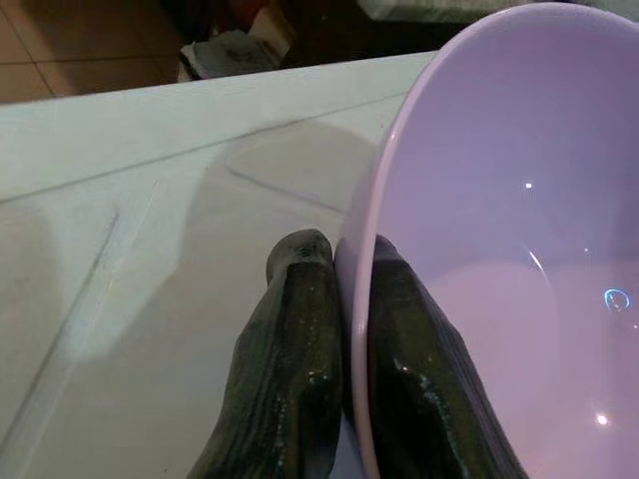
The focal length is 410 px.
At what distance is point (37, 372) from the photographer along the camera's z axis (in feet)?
0.295

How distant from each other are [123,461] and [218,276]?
0.052m

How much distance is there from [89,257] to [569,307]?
6.38 inches

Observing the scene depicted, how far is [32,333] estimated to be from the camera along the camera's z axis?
0.093 meters

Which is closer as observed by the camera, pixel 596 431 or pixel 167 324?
pixel 167 324

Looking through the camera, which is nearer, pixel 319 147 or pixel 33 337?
pixel 33 337

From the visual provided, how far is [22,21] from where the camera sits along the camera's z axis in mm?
938

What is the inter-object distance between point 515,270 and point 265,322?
0.113m

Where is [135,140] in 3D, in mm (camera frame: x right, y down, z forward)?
(-59, -29, 130)

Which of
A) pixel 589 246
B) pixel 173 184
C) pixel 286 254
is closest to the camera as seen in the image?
pixel 286 254

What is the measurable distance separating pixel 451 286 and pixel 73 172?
120 mm

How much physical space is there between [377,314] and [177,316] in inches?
2.67

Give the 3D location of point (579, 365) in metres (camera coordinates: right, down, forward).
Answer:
(0.095, 0.049, 0.145)

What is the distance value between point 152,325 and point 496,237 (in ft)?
0.374

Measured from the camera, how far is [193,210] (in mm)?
129

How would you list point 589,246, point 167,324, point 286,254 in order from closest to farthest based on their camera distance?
point 286,254
point 167,324
point 589,246

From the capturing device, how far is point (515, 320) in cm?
14.1

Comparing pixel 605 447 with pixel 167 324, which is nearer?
pixel 167 324

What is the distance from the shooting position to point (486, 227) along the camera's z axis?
0.138 m

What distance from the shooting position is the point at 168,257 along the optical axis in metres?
0.117

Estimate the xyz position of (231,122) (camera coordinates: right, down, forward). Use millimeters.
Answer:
(-33, -42, 156)

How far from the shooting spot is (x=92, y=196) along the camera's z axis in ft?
0.376

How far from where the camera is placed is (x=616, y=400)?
0.141 meters
